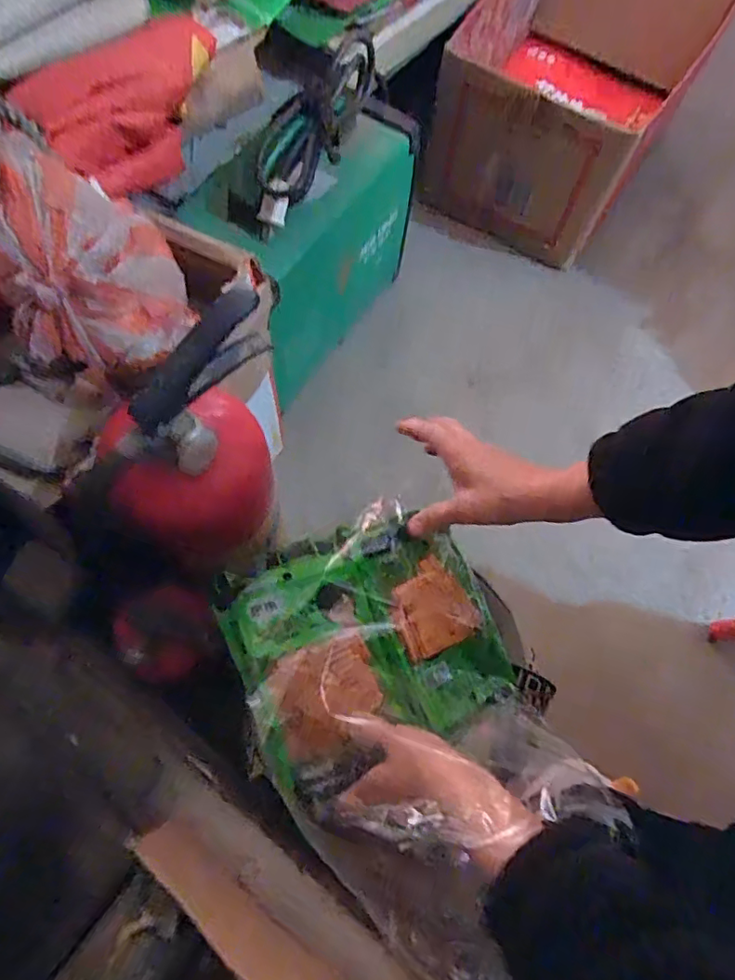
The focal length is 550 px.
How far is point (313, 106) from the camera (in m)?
0.586
